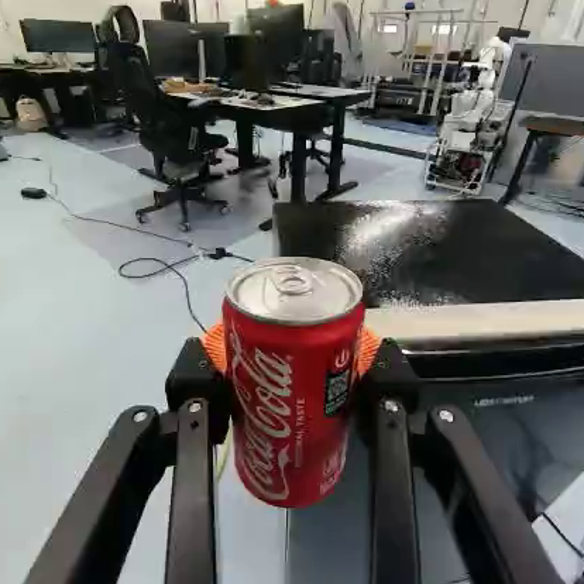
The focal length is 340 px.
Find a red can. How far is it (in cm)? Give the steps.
Pixel: (301, 436)
Endpoints: (232, 382), (351, 382)
Size in pixels = 351 - 232 = 119 px
Actual size ≈ 4.8 cm
Distance from the camera = focal length × actual size / size in pixels = 340 × 4.8 / 119 = 13.7 cm
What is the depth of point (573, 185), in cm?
289.7
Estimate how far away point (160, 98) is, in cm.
189.9
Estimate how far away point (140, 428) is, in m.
0.117
